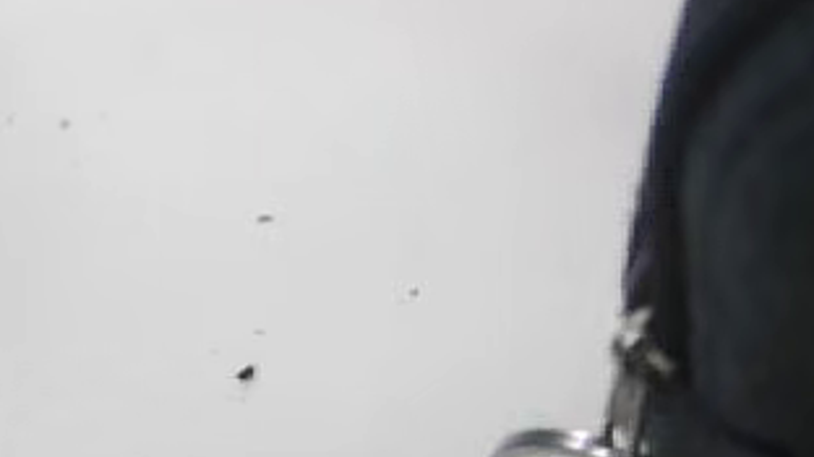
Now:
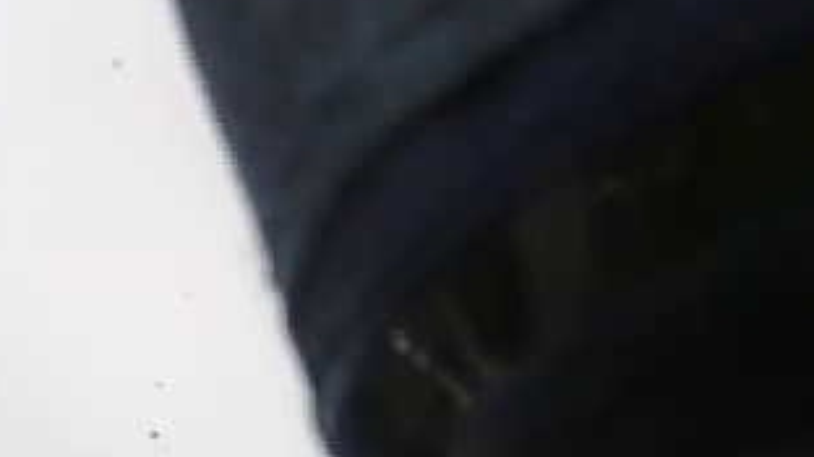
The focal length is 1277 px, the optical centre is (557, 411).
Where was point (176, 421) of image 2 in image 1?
[434, 287]
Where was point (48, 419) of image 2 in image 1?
[323, 259]
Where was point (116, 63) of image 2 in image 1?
out of view
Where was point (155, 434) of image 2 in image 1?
[414, 292]
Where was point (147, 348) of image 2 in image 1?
[418, 218]
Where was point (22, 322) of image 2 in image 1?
[312, 174]
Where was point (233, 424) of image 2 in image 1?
[484, 297]
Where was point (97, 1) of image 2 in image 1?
out of view
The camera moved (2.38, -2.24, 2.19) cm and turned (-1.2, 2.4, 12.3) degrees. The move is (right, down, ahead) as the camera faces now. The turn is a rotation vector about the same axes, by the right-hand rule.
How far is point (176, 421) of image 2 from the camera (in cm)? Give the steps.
Same point in image 1: (434, 287)
Lens distortion: small
With the camera's turn undone = (434, 287) rotated by (1.2, -2.4, -12.3) degrees = (353, 294)
Disparity in x = 353 - 176 = 177 px
Pixels from centre = 353 - 557 = -204 px
Depth = (focal length * move right - pixels from centre * move ahead) / disparity = (1277 * 2.38 - (-204) * 2.19) / 177 = (3039.26 - (-446.76)) / 177 = 3486.02 / 177 = 19.7 cm
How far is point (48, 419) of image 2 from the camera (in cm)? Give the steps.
Same point in image 1: (323, 259)
Lens distortion: small
With the camera's turn undone = (323, 259) rotated by (1.2, -2.4, -12.3) degrees = (237, 290)
Disparity in x = 237 - 48 = 189 px
Pixels from centre = 237 - 557 = -320 px
Depth = (focal length * move right - pixels from centre * move ahead) / disparity = (1277 * 2.38 - (-320) * 2.19) / 189 = (3039.26 - (-700.8)) / 189 = 3740.06 / 189 = 19.8 cm
